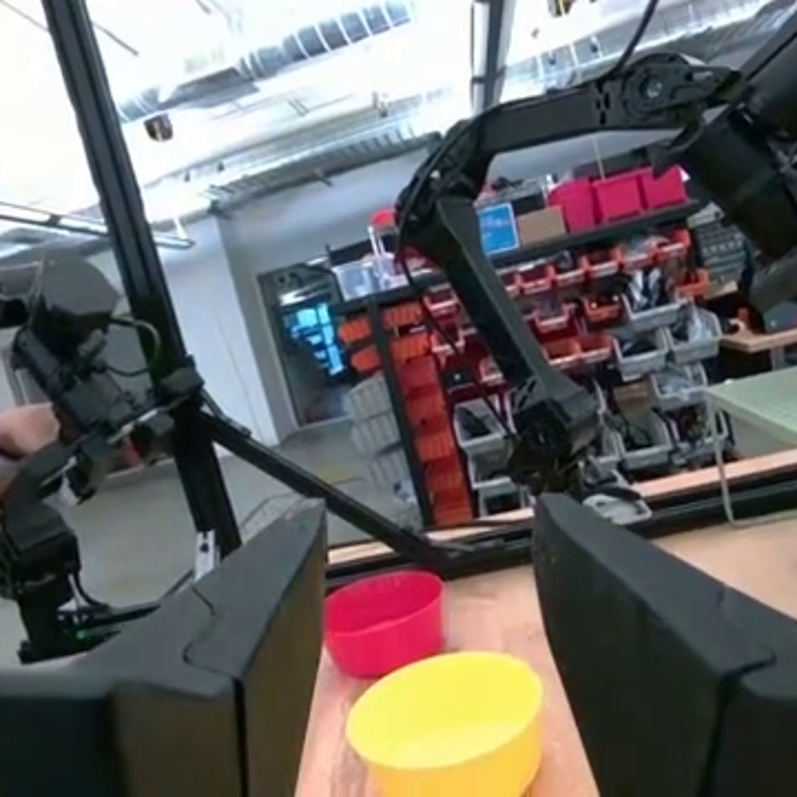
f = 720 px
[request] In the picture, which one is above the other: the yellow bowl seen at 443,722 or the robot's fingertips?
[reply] The robot's fingertips appear above the yellow bowl seen at 443,722 in the picture.
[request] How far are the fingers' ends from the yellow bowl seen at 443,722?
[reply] The yellow bowl seen at 443,722 is located 42.0 cm from the end effector's fingertips.
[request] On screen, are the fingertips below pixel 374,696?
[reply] No.
